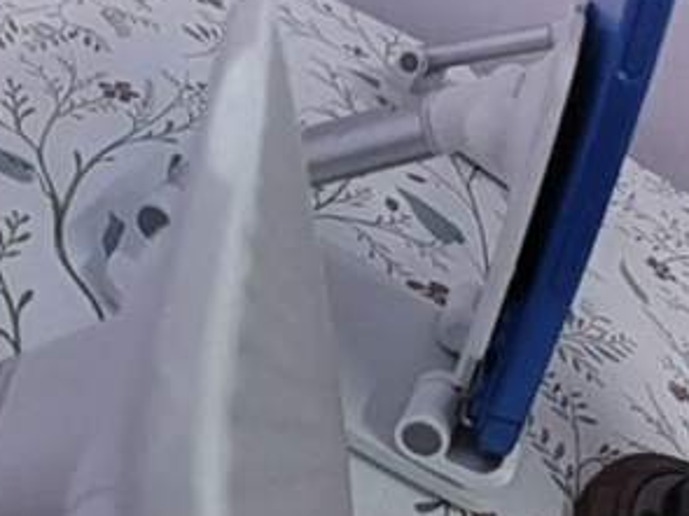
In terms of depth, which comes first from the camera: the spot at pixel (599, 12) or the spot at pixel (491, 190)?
the spot at pixel (599, 12)
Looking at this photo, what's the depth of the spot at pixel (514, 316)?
148mm
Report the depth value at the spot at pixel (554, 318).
144mm
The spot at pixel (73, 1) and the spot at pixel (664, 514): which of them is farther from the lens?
the spot at pixel (73, 1)
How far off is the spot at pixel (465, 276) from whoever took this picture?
265mm
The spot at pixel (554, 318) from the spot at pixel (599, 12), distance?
57mm
